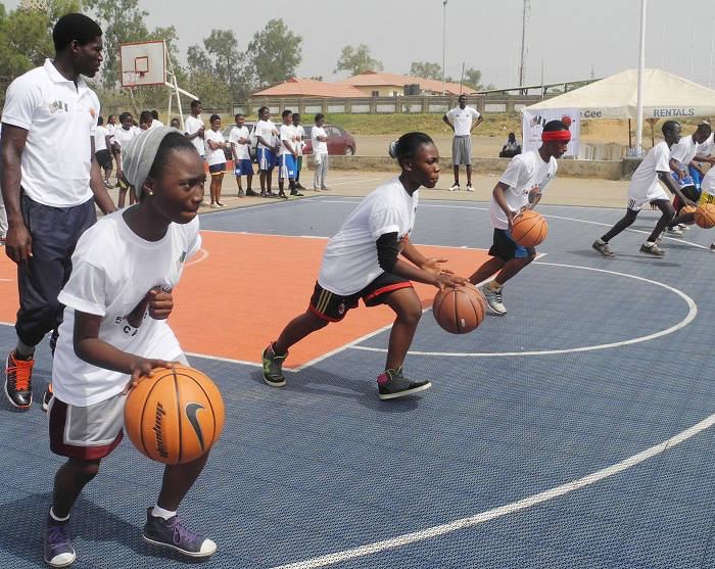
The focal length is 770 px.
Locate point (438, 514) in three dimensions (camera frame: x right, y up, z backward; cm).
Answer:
(40, -112, -374)

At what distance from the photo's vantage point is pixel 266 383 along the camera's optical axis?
5621 millimetres

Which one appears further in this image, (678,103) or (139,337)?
(678,103)

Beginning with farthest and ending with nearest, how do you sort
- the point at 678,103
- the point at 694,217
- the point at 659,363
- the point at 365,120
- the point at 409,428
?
the point at 365,120, the point at 678,103, the point at 694,217, the point at 659,363, the point at 409,428

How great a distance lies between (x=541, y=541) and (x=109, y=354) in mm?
2079

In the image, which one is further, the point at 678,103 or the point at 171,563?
the point at 678,103

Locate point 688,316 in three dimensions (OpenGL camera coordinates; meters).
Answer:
(3.27, -0.31, -7.57)

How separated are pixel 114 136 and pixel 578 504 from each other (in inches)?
691

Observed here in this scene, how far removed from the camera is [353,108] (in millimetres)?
63188

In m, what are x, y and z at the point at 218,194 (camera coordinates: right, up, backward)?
(-3.10, 2.00, -17.03)

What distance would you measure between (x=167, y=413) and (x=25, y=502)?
4.99 ft

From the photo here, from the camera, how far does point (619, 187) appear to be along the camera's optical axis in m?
21.0

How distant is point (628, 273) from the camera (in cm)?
977

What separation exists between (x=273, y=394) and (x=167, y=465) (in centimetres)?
222

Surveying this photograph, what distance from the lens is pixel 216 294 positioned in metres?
8.60

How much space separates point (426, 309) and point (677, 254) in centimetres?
498

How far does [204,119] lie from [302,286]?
56.7m

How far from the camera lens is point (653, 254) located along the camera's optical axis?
10.9 meters

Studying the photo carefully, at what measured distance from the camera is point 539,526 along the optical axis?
11.9 feet

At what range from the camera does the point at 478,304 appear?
16.8 ft

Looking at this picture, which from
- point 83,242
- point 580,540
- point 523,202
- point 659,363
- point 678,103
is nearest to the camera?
point 83,242

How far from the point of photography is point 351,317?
7.63 m

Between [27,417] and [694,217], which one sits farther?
[694,217]
